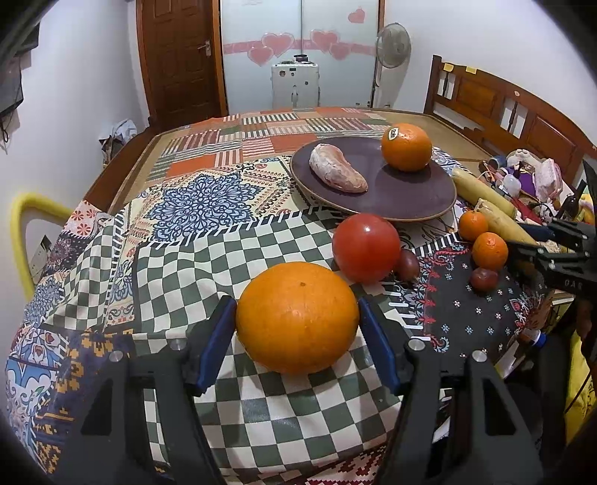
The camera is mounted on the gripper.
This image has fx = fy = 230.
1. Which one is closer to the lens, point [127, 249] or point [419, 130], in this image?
point [127, 249]
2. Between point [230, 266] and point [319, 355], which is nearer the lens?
point [319, 355]
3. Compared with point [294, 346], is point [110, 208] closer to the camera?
no
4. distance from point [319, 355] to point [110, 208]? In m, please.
roughly 0.777 m
